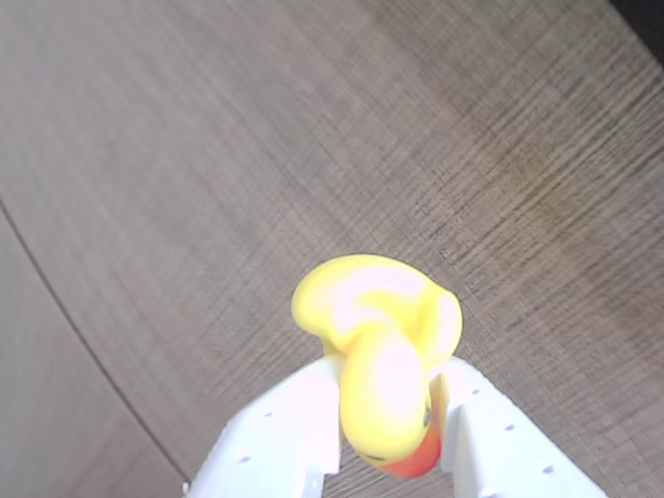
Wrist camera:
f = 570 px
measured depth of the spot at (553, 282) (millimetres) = 105
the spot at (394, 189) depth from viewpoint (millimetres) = 115
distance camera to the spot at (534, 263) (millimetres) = 106
